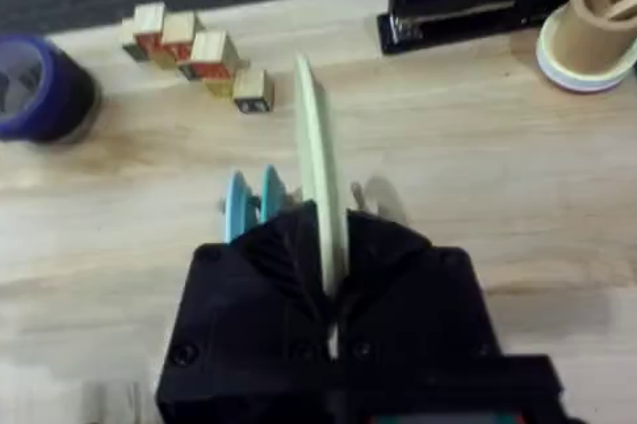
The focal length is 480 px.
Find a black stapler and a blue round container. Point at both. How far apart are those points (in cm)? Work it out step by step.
Black stapler: at (466, 7), depth ≈ 42.0 cm
Blue round container: at (22, 88), depth ≈ 50.6 cm
Offset across the image ≈ 44.6 cm
Depth offset = 50.6 - 42.0 = 8.6 cm
Straight-line distance = √(offset across the image² + depth offset²) = √(44.6² + 8.6²) = 45.4 cm
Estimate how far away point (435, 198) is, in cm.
40.8
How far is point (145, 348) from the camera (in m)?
0.40
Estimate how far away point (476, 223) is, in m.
0.40
